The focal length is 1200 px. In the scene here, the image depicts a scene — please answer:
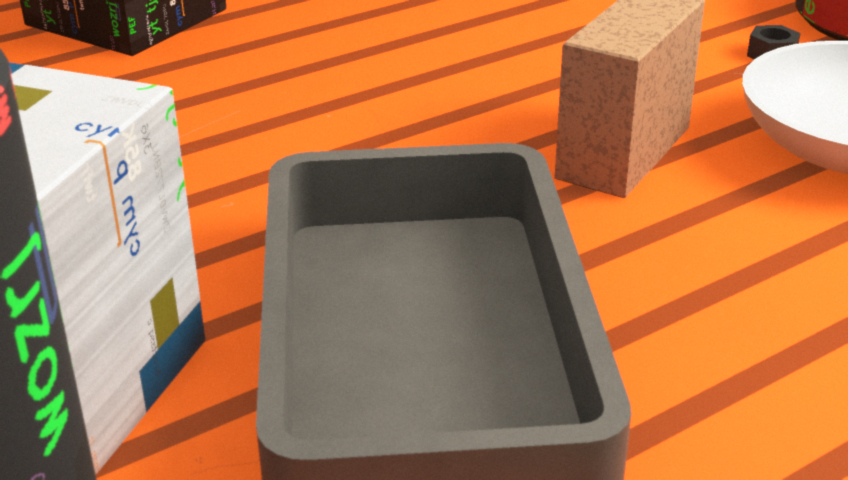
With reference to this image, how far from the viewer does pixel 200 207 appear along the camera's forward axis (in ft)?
1.374

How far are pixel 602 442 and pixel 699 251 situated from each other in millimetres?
133

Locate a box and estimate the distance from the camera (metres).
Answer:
[626, 92], 0.400 metres

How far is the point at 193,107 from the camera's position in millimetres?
484

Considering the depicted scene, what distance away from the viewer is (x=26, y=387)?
8.30 inches

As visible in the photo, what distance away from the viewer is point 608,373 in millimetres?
297

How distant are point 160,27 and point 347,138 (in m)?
0.128

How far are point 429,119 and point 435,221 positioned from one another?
8.1 centimetres

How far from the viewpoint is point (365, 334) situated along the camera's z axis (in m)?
0.352

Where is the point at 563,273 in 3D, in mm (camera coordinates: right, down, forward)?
(39, 9, 334)

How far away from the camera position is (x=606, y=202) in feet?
1.377

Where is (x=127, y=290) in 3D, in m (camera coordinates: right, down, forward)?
(-0.075, 0.013, 0.306)

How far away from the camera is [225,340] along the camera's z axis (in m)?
0.355

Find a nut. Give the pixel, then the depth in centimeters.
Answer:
(770, 39), 51.2 centimeters

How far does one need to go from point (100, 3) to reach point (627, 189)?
0.815ft

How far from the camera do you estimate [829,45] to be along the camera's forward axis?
475 millimetres

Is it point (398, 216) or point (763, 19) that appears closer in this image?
point (398, 216)

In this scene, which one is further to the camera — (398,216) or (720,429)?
(398,216)

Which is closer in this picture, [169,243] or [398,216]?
[169,243]
